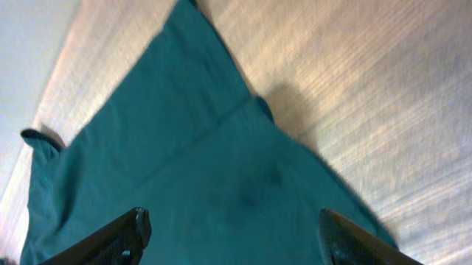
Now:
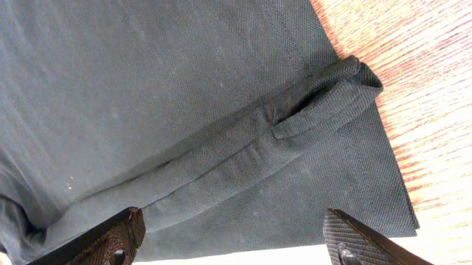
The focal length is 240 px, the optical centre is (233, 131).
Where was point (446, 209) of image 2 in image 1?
out of view
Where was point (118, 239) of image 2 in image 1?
on the gripper
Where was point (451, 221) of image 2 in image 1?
out of view
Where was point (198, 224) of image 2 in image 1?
out of view
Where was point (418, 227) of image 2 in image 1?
out of view
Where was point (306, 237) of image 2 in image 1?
out of view
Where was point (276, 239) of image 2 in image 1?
out of view
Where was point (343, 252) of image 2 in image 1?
on the gripper
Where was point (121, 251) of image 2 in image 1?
on the gripper
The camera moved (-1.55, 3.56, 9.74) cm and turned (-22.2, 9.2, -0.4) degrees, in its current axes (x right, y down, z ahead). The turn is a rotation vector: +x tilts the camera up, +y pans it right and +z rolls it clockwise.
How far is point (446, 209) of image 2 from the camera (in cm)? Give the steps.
Match in image 1: out of view, so can't triangulate
Estimated depth ≈ 12.0 cm
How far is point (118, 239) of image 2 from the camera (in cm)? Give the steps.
Match in image 1: it moves with the camera, so can't triangulate
Estimated depth ≈ 7.7 cm
